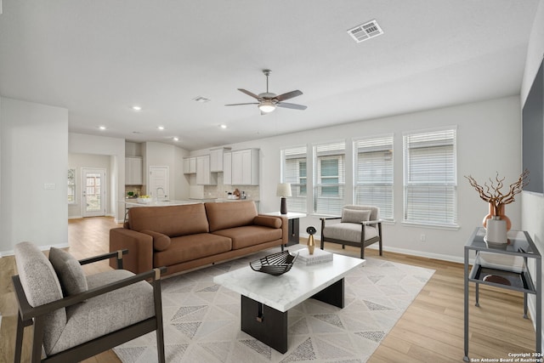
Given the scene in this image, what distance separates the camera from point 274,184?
719 cm

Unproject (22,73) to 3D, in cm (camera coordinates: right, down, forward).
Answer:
(-330, -143, 361)

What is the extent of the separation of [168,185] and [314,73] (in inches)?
297

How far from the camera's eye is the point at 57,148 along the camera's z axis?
17.2ft

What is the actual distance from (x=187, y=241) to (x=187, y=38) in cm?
238

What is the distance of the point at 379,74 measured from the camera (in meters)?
3.49

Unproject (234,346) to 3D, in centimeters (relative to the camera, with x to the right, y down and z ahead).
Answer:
(-29, 128, 212)

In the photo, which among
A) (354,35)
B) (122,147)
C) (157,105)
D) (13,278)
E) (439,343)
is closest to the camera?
(13,278)

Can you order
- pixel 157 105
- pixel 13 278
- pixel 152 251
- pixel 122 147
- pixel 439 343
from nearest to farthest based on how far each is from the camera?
pixel 13 278 → pixel 439 343 → pixel 152 251 → pixel 157 105 → pixel 122 147

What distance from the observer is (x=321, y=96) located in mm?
4387

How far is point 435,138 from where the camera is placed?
15.2 ft

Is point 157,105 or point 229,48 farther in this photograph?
point 157,105

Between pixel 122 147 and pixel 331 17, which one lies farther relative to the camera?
pixel 122 147

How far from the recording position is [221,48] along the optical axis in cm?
290

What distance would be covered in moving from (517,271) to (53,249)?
3520 millimetres

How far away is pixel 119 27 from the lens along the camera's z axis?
2.53m

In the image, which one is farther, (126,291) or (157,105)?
(157,105)

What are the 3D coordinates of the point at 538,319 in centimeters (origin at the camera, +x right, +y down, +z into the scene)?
(175, 91, 179)

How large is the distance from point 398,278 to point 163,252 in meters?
3.00

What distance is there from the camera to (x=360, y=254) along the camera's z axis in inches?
181

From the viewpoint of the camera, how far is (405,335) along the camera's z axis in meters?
2.29

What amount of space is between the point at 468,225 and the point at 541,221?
2.40 m

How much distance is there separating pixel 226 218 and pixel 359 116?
315cm
